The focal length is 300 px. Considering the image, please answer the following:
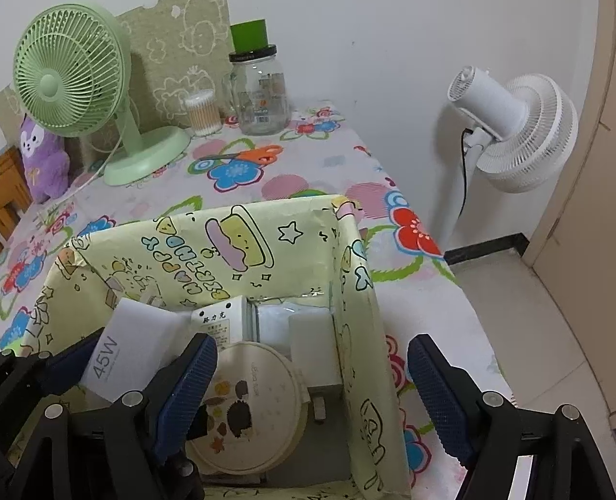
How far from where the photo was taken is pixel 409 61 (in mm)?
520

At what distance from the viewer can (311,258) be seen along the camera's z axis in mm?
179

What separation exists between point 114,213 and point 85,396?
28.5 centimetres

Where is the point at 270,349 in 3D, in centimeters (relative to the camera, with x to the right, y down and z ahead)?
(-2.0, 5.2, 14.8)

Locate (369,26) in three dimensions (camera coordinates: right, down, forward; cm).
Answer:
(11.8, -44.2, 45.7)

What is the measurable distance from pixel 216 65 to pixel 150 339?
528 mm

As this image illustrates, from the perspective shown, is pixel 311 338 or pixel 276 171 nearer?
pixel 311 338

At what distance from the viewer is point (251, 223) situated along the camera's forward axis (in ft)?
0.529

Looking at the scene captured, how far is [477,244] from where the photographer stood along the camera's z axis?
1.094 metres

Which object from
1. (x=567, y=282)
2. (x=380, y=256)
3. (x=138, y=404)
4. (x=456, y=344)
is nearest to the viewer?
(x=138, y=404)

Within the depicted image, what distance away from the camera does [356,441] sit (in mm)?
106

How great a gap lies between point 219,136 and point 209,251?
0.369 meters

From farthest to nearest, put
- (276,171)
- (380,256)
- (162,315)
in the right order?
(276,171)
(380,256)
(162,315)

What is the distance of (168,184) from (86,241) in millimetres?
245

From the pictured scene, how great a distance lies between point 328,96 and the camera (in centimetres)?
55.7

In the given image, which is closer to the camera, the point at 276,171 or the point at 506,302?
the point at 276,171

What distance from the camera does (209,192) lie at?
350 mm

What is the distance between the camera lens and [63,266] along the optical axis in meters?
0.150

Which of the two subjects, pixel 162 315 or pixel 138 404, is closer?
pixel 138 404

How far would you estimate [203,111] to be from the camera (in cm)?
45.2

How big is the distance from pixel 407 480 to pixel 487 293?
1.185m

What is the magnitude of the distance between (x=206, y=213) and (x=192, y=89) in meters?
0.471

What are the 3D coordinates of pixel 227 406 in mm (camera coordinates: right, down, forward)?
(-42, 80, 135)
